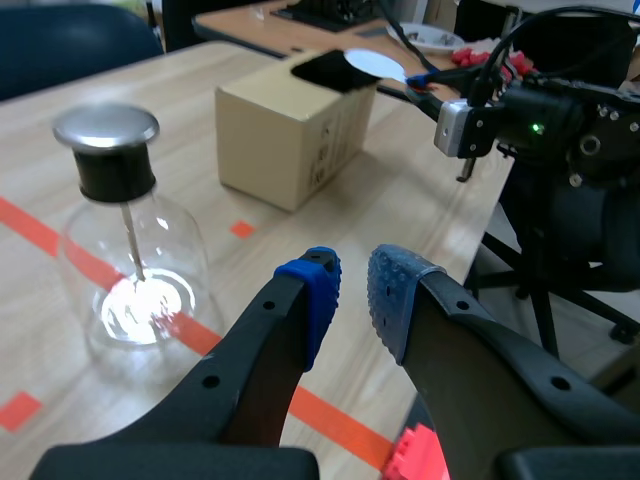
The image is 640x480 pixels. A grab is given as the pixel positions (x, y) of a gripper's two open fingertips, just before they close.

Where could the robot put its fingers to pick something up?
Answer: [[74, 205], [160, 142]]

